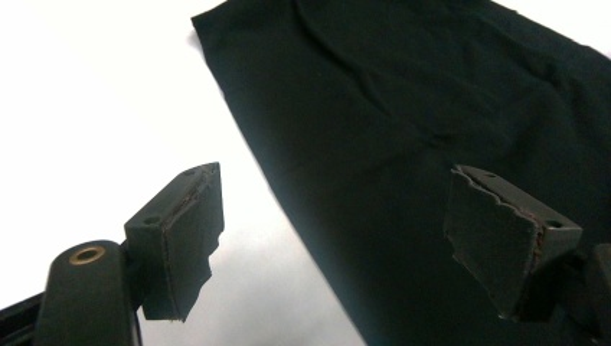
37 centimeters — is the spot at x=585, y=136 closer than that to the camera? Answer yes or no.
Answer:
yes
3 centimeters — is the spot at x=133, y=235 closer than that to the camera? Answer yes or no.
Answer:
no
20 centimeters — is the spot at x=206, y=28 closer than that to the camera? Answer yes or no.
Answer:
no
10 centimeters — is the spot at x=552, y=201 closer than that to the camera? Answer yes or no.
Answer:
no
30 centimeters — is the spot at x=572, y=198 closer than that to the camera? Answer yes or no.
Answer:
yes
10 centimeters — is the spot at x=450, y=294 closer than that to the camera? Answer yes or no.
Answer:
no
